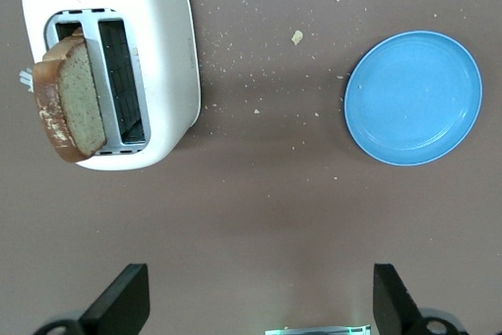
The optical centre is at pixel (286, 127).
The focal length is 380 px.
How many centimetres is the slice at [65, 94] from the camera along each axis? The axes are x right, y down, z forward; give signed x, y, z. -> [-19.4, -2.9, 33.1]
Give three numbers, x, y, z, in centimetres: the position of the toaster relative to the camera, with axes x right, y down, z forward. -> [-15.2, -12.1, 36.2]
